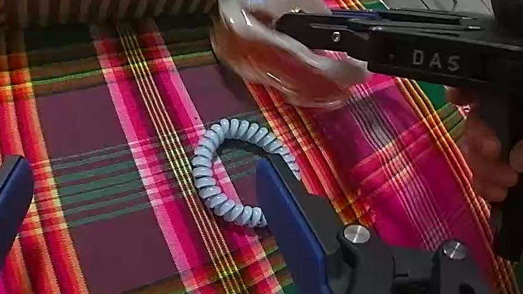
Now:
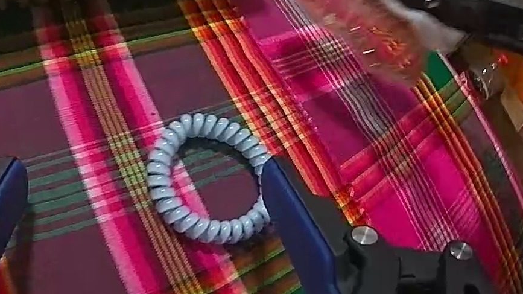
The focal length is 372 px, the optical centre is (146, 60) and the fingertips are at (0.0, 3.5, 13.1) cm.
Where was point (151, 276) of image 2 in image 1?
[195, 253]
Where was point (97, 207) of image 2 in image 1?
[150, 193]
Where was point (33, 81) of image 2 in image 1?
[92, 86]
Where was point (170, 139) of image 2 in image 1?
[212, 138]
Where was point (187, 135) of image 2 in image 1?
[225, 137]
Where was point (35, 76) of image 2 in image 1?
[94, 82]
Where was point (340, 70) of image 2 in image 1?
[351, 88]
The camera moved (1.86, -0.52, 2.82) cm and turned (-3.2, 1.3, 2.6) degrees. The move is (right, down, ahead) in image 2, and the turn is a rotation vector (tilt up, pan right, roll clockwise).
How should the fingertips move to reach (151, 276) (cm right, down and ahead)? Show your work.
In image 1: (195, 253)
Lens distortion: too large to triangulate
Depth ≈ 11.5 cm
Right of the camera ≈ 0.2 cm
Down from the camera ≈ 7.6 cm
Offset = (right, down, depth) − fingertips = (0.2, 7.6, 11.5) − (0.0, 3.5, 13.1) = (0.2, 4.1, -1.6) cm
Between the fingers? no
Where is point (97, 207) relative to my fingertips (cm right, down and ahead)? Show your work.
In image 1: (150, 193)
Lens distortion: too large to triangulate
Depth ≈ 12.7 cm
Right of the camera ≈ -1.8 cm
Down from the camera ≈ 5.3 cm
Offset = (right, down, depth) − fingertips = (-1.8, 5.3, 12.7) − (0.0, 3.5, 13.1) = (-1.8, 1.8, -0.4) cm
Between the fingers? maybe
